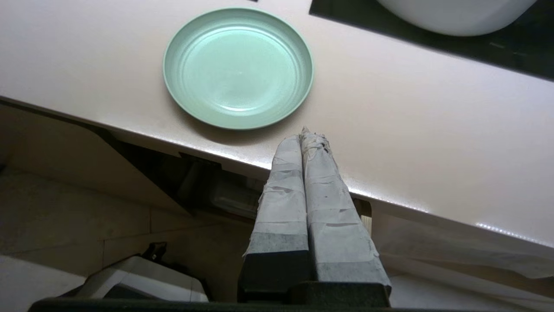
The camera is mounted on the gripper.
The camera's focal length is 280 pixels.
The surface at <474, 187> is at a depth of 0.375 meters.
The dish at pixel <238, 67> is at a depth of 0.411 meters.
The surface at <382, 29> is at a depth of 0.474 meters.
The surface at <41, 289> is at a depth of 1.107 meters.
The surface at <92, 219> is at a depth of 1.202 meters.
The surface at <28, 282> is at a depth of 1.112 meters.
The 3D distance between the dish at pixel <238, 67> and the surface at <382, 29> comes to 0.257 meters.
